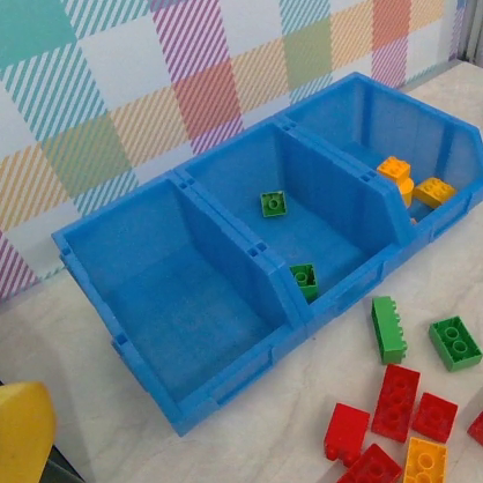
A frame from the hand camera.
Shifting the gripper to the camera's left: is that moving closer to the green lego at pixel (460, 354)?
no
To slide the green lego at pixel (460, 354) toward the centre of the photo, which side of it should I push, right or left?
right
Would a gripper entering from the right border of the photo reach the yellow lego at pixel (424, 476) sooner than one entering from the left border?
yes
